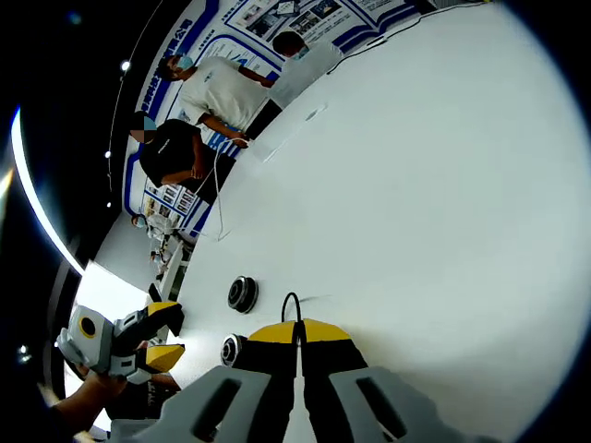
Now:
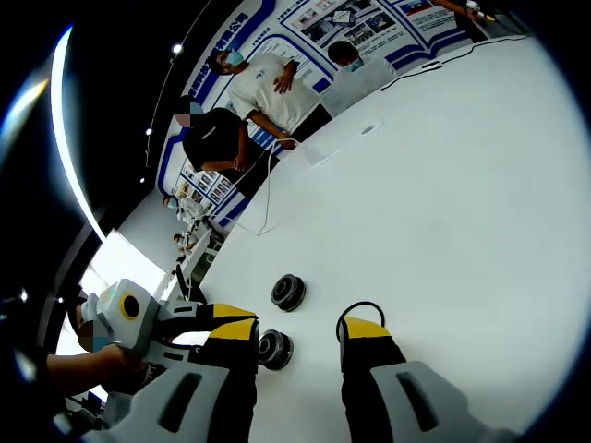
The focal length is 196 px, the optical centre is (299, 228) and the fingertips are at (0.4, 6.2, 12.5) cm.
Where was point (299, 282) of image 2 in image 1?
[250, 283]
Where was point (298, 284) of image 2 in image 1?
[249, 285]
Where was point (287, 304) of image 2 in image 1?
[242, 306]
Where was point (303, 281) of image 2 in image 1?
[254, 281]
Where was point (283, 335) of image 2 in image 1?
[241, 338]
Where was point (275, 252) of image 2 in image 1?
[232, 255]
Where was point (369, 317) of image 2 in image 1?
[326, 319]
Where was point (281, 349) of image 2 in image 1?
[239, 353]
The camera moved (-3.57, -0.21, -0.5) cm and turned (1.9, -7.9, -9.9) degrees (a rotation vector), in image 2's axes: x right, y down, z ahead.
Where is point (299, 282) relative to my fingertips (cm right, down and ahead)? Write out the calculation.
In image 1: (250, 283)
Lens distortion: too large to triangulate
Depth by eye ≈ 21.5 cm
Right of the camera ≈ 0.0 cm
Down from the camera ≈ 6.1 cm
From the fingertips = (right, down, depth) − fingertips = (0.0, 6.1, 21.5) − (0.4, 6.2, 12.5) = (-0.4, -0.1, 9.0) cm
If I closed now, would that point be between the fingertips? no
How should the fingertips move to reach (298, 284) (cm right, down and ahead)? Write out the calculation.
In image 1: (249, 285)
Lens distortion: too large to triangulate
Depth by eye ≈ 21.2 cm
Right of the camera = (x − centre x) × depth ÷ focal length = (298 − 299) × 21.2 ÷ 196 = -0.1 cm
Down from the camera = (y − centre y) × depth ÷ focal length = (284 − 228) × 21.2 ÷ 196 = 6.1 cm
From the fingertips = (right, down, depth) − fingertips = (-0.1, 6.1, 21.2) − (0.4, 6.2, 12.5) = (-0.5, -0.1, 8.7) cm
If I closed now, would that point be between the fingertips? no
